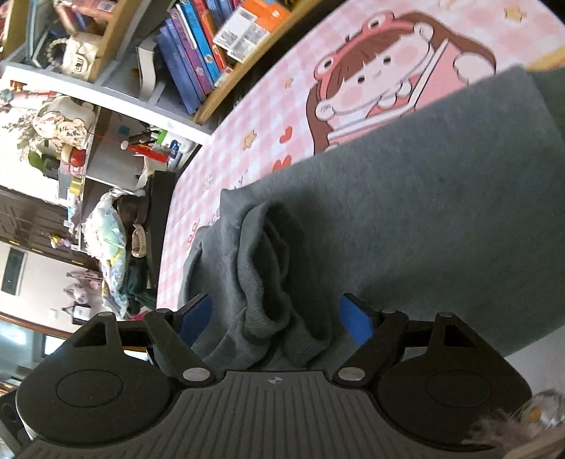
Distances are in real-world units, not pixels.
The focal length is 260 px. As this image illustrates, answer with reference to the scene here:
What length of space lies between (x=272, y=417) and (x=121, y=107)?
62.1 centimetres

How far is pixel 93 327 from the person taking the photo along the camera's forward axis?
0.224 ft

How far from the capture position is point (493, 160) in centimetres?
10.3

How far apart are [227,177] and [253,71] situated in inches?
10.88

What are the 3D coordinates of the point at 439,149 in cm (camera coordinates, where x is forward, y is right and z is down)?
(13.3, 10.1, -5.3)

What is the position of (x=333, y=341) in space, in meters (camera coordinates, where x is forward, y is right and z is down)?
(0.168, 0.041, 0.073)

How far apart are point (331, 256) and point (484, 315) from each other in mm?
117

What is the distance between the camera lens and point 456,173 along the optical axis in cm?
12.5

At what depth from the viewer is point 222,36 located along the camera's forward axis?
371 millimetres

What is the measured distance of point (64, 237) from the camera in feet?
5.159

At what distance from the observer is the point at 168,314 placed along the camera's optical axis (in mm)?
93

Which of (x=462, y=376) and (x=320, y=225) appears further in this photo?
(x=320, y=225)

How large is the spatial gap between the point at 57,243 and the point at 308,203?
2.289 metres

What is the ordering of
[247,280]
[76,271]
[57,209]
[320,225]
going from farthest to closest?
[76,271] > [57,209] > [320,225] > [247,280]

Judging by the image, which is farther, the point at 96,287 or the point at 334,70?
the point at 96,287

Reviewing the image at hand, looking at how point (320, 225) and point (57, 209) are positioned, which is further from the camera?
point (57, 209)

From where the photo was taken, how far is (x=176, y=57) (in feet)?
1.496

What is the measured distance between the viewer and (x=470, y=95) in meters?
0.103

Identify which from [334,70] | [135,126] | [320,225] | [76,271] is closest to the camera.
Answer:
[320,225]

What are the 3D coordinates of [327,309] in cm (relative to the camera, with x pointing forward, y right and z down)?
(18.1, 3.8, 5.2)

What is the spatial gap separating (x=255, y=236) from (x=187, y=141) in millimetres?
580

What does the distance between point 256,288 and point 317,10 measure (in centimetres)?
48.2

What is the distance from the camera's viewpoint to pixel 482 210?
11.2cm
